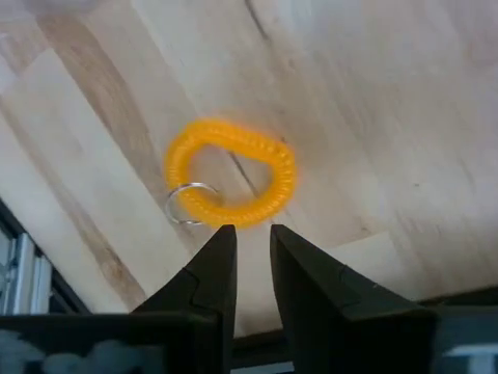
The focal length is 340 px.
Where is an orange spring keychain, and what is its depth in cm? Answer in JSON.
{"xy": [209, 131], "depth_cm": 14.0}
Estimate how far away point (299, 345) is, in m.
0.081
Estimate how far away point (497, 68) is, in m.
0.103
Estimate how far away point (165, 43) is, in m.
0.132
